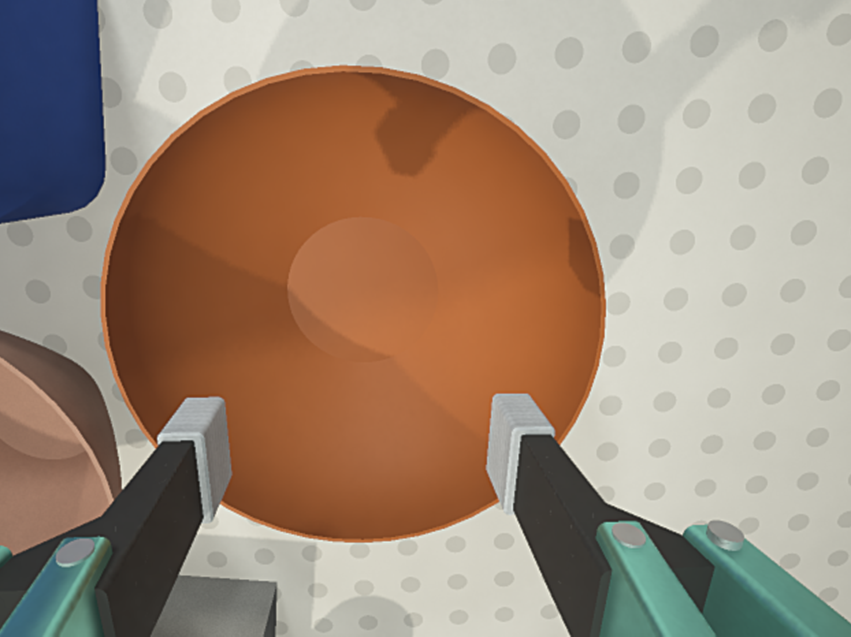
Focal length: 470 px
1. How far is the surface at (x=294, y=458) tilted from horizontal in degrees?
54 deg
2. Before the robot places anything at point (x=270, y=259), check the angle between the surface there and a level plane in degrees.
32 deg
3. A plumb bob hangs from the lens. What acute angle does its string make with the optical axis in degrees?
19 deg
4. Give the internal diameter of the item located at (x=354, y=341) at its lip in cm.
15.5 cm
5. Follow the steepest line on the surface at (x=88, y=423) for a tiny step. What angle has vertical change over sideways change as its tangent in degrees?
65 deg
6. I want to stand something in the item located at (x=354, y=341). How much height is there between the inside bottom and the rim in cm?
5.8 cm
